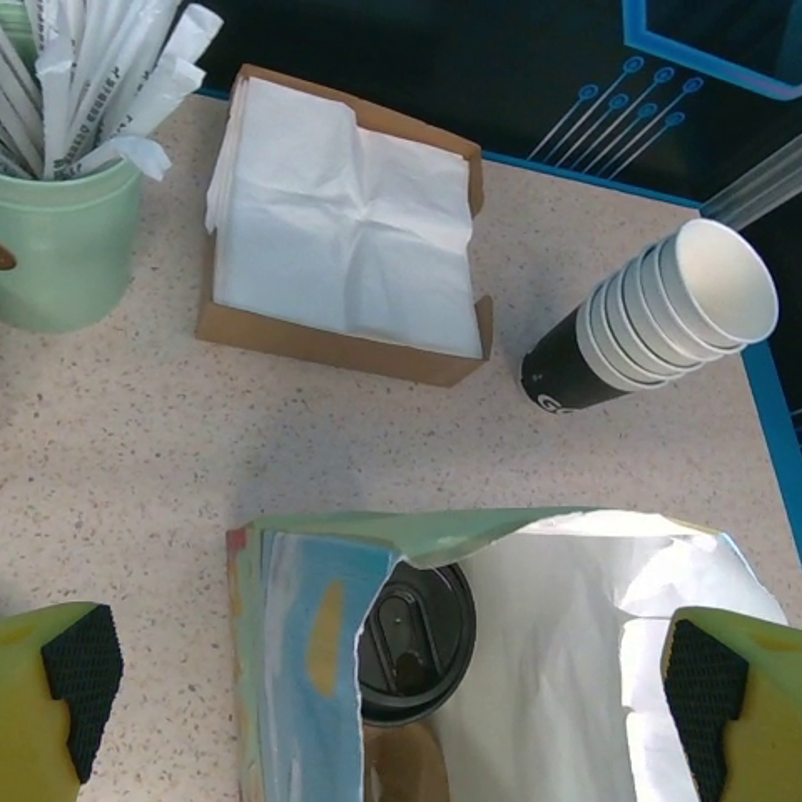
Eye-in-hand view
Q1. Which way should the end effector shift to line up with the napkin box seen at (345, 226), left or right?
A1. left

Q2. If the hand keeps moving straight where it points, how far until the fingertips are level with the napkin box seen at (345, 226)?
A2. 0.423 metres

